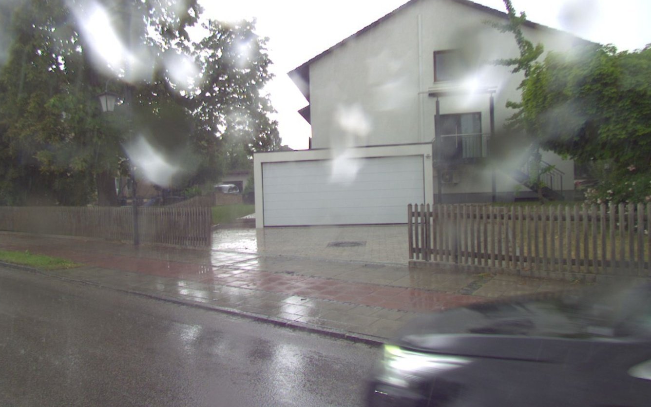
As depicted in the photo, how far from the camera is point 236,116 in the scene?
19.3 meters

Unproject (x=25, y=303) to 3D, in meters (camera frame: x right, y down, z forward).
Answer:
(-12.89, 4.18, 19.62)

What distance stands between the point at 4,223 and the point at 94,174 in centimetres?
550

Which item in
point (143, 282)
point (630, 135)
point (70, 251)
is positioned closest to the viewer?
point (143, 282)

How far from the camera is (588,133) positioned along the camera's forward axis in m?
11.2

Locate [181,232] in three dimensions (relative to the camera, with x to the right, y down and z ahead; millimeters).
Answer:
(-3818, 749, 12495)

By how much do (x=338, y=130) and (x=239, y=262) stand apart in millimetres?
13490

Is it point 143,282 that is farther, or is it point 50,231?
point 50,231

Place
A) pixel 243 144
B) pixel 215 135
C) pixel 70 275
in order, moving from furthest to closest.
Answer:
1. pixel 243 144
2. pixel 215 135
3. pixel 70 275

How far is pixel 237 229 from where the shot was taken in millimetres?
17336

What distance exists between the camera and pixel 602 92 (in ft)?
33.7

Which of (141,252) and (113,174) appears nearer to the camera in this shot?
(141,252)

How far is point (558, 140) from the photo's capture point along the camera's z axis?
12.2 m

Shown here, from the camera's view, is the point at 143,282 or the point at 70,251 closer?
the point at 143,282

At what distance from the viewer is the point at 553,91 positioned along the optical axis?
11188mm

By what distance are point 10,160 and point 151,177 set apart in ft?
26.4

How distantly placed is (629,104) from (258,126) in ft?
40.7

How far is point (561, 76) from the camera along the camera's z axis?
1095 centimetres

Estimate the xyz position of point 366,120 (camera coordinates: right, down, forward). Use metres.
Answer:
(1.80, -3.66, 22.50)

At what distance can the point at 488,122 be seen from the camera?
21941mm

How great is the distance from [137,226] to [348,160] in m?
7.21

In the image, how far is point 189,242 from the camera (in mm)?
12370

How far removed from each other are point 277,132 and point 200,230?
8.52 meters
